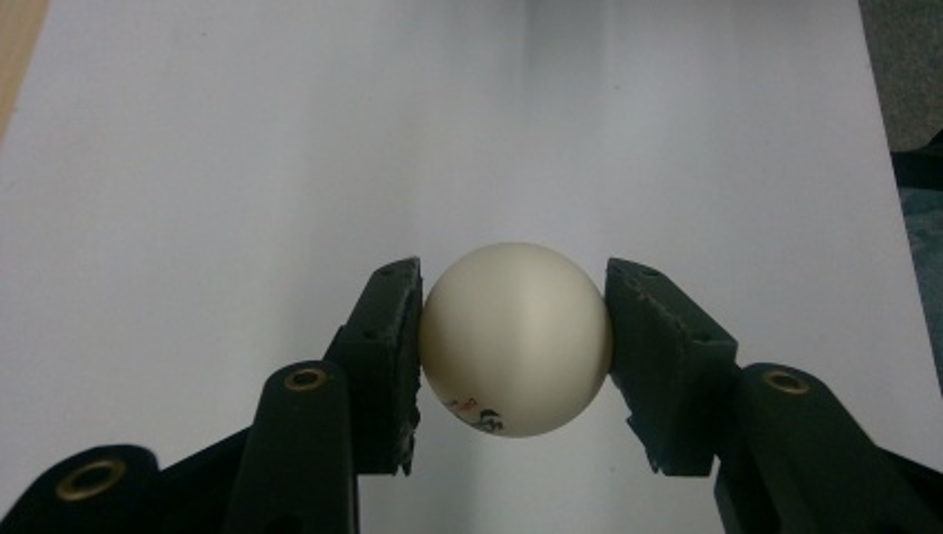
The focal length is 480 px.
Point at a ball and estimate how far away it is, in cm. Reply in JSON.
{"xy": [517, 339], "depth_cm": 7.7}
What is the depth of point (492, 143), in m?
0.258
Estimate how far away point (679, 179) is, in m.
0.237
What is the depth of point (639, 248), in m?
0.230
